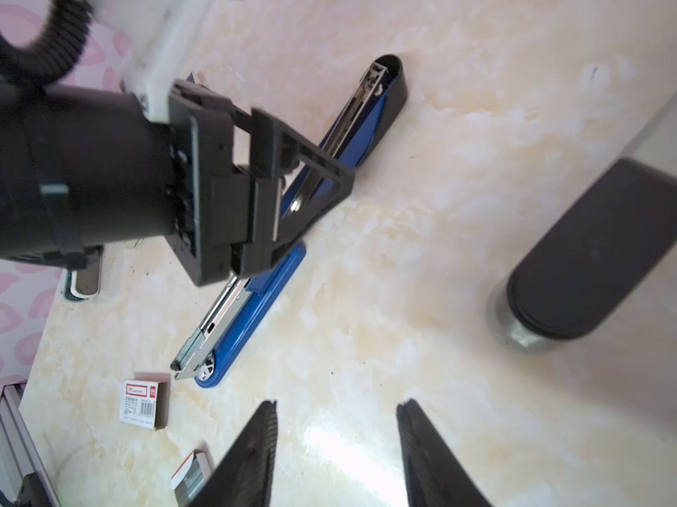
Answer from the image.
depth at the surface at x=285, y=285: 0.23 m.
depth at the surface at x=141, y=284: 0.34 m.
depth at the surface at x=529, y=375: 0.14 m.
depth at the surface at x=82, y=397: 0.37 m.
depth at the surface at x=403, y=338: 0.18 m.
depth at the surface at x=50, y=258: 0.11 m.
